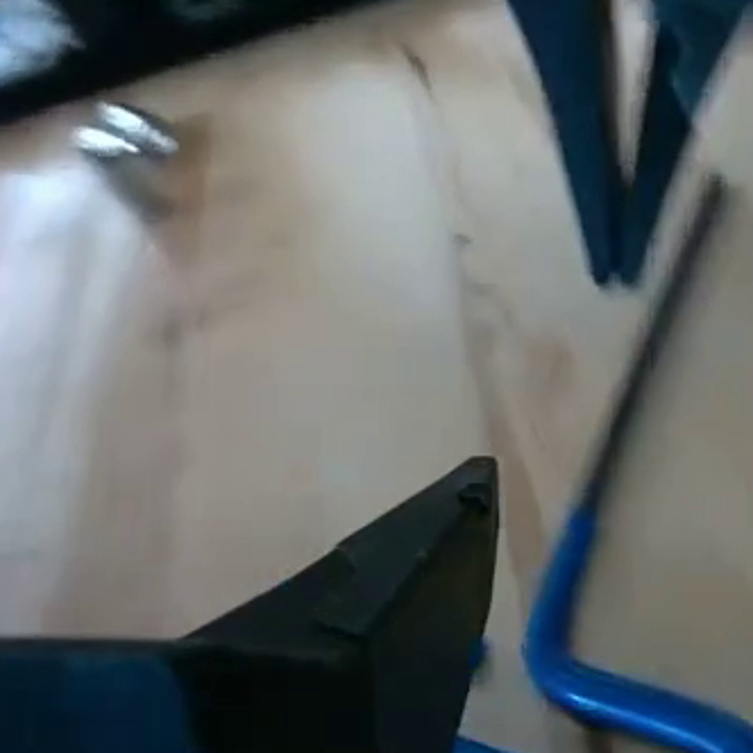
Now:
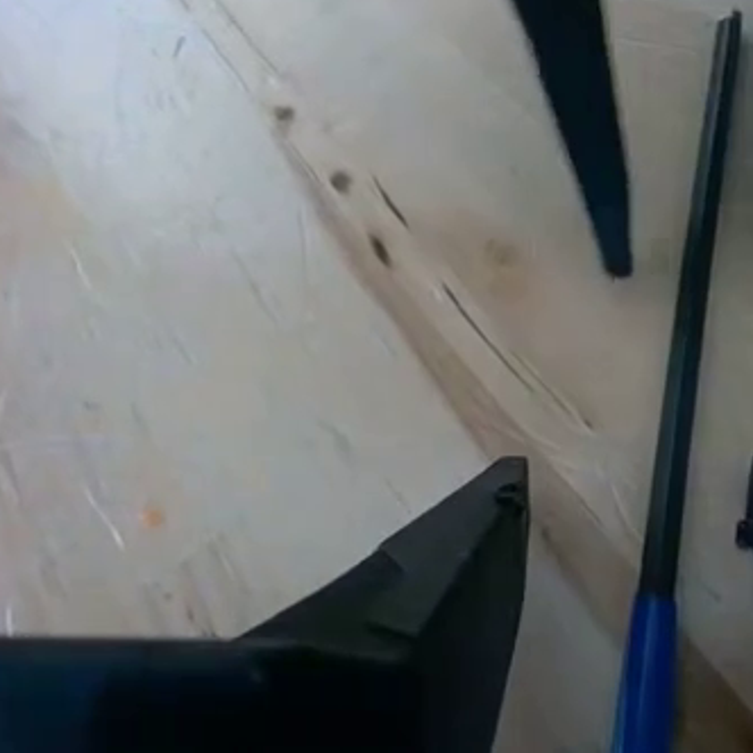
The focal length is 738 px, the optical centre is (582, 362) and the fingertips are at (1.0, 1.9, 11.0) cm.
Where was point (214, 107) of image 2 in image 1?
[423, 227]
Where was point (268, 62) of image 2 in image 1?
[465, 204]
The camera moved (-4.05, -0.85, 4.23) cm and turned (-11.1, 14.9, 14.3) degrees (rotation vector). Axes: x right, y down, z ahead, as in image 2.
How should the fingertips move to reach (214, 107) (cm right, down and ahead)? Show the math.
Same point in image 1: (423, 227)
Lens distortion: small
Corrected for the turn = (423, 227) rotated by (11.1, -14.9, -14.3) degrees = (137, 128)
Shift in x = 137 - 214 = -77 px
Pixels from centre = 137 - 582 = -445 px
Depth = (focal length · move right - pixels from centre · move ahead) / shift = (738 · (-4.05) - (-445) · 4.23) / (-77) = (-2988.9 - (-1882.35)) / (-77) = -1106.55 / (-77) = 14.4 cm
Right of the camera = (x - centre x) · depth / focal length = (214 - 582) · 14.4 / 738 = -7.2 cm
Down from the camera = (y - centre y) · depth / focal length = (107 - 362) · 14.4 / 738 = -5.0 cm
From the fingertips = (right, down, depth) - fingertips = (-7.2, -5.0, 14.4) - (1.0, 1.9, 11.0) = (-8.2, -6.9, 3.4) cm
Between the fingers? no
